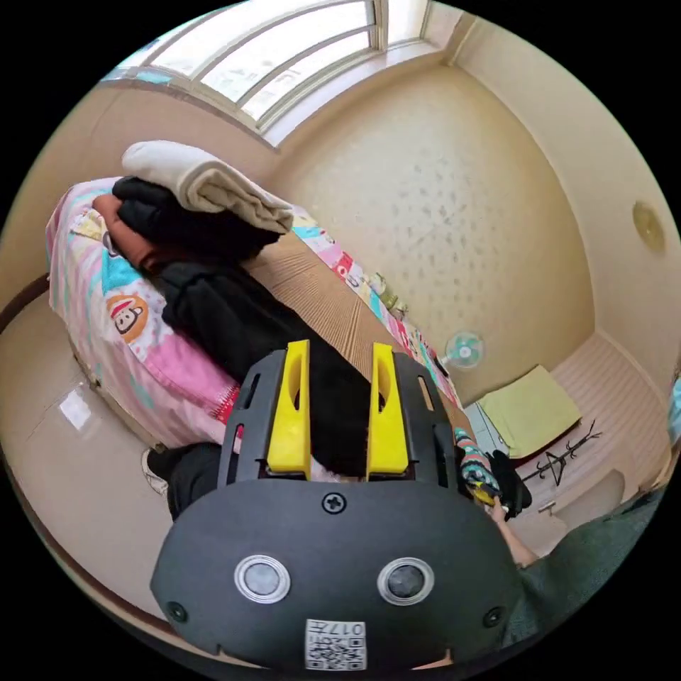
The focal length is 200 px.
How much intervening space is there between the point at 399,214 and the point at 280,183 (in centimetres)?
105.1

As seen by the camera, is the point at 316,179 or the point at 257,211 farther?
the point at 316,179

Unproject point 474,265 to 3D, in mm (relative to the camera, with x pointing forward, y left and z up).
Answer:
(1480, -1167, 734)

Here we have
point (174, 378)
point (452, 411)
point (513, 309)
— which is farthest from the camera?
point (513, 309)

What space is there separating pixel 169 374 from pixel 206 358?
0.057m

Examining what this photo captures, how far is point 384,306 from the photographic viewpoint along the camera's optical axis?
1491mm

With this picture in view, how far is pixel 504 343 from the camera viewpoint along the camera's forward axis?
5.847ft

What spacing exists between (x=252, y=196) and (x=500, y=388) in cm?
289.7

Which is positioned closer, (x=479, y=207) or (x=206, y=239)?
(x=206, y=239)

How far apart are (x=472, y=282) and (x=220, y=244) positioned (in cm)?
192.1

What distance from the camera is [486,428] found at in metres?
1.757

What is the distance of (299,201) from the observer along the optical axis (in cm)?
140.1

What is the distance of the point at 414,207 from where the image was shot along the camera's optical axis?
4.393ft

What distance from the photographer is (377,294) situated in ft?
4.859

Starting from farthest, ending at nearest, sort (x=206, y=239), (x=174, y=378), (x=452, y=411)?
(x=452, y=411)
(x=206, y=239)
(x=174, y=378)

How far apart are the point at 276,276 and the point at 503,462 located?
52.97 inches

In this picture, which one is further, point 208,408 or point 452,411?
point 452,411

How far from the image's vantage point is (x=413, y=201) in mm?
1314

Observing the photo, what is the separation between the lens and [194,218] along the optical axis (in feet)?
0.717

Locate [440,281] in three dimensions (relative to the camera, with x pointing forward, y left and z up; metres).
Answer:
(1.601, -0.862, 0.589)

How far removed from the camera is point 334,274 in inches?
37.94

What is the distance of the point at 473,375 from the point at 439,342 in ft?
2.190

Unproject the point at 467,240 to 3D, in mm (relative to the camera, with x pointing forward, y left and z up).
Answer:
(1391, -1066, 924)
